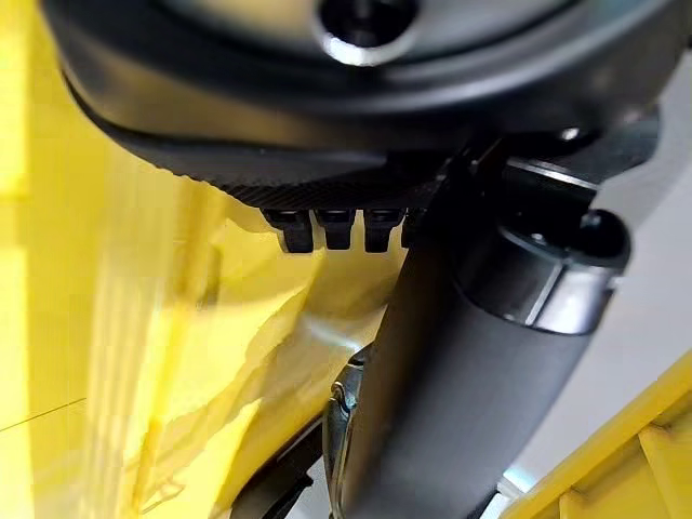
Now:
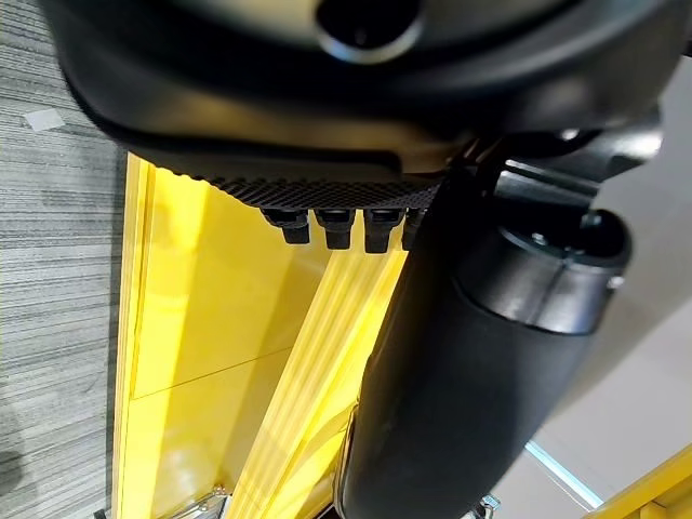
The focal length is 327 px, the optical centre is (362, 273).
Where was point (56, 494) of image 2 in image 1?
out of view
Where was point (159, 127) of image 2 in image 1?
on the gripper
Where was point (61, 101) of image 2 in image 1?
out of view
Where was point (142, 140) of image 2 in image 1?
on the gripper
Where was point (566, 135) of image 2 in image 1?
on the gripper
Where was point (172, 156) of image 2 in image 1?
on the gripper
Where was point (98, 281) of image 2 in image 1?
out of view
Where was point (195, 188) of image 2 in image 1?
[1, 170]
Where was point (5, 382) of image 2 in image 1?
out of view
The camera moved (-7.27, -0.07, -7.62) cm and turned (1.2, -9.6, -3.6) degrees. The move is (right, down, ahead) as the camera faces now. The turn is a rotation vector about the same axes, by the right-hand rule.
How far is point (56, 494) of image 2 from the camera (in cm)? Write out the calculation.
In image 1: out of view, so can't triangulate
Depth by eye ≈ 89.5 cm
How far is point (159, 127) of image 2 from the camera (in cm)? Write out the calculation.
In image 1: it moves with the camera, so can't triangulate
Depth by eye ≈ 4.9 cm
